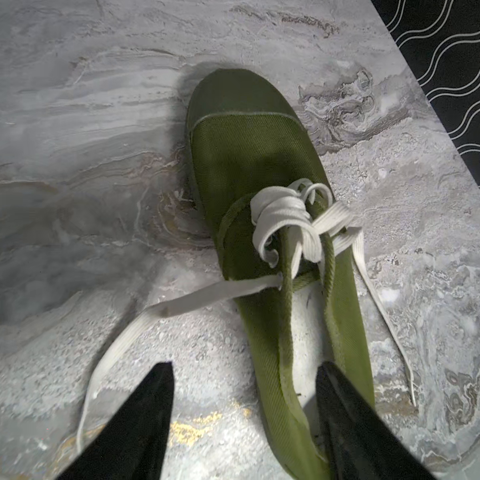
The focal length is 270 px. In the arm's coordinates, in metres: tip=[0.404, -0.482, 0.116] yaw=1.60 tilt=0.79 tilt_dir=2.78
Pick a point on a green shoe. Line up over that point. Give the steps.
Green shoe: pixel (251, 114)
Spot straight below the gripper: (197, 343)
Offset right in the picture: about 0.020 m
Offset up in the picture: about 0.137 m
Picture right, in the arm's axes = (cos(yaw), sin(yaw)) = (cos(1.60), sin(1.60)) = (-0.029, 1.000)
Picture up, in the arm's axes = (-sin(yaw), cos(yaw)) = (-1.000, -0.029)
Move = offset right * picture right + offset up * picture up = 0.020 * (-0.029, 1.000) + 0.137 * (-1.000, -0.029) = (-0.138, 0.016) m
Goal = tip + move = (0.404, -0.482) + (-0.138, 0.016) = (0.266, -0.466) m
Distance to move = sqrt((-0.138)^2 + 0.016^2) = 0.139 m
Lined up to begin with (within 0.02 m)? 0.139 >= 0.02, so no
